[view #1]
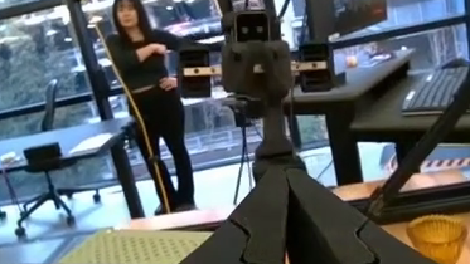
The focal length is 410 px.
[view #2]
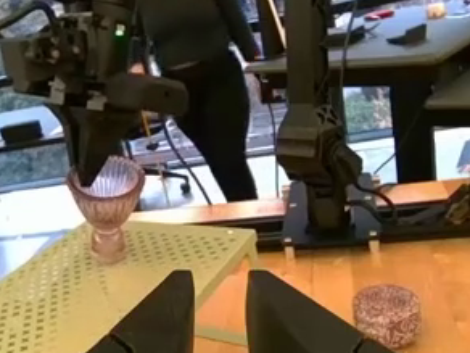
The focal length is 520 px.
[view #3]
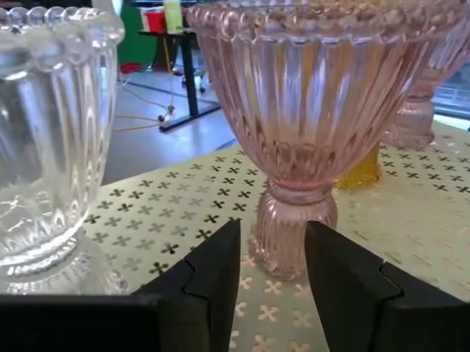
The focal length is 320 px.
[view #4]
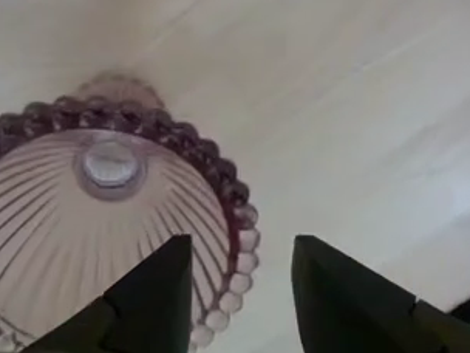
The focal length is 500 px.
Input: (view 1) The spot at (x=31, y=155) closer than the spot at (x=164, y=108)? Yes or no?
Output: Yes.
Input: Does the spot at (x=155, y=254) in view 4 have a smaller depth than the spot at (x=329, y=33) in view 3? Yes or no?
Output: No.
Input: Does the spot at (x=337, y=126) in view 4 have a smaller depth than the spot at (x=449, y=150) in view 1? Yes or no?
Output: Yes.
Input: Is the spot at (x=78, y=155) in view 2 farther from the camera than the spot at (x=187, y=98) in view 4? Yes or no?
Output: Yes.
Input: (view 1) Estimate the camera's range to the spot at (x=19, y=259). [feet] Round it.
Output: 9 feet.
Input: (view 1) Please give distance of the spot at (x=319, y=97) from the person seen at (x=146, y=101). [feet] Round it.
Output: 6 feet.
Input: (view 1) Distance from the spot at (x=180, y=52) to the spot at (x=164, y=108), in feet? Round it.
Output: 7 feet.
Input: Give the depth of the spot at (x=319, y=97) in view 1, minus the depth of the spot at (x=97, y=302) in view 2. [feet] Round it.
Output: 2 feet.
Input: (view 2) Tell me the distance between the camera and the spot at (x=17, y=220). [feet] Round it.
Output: 11 feet.
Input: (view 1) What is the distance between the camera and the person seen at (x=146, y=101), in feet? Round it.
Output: 9 feet.
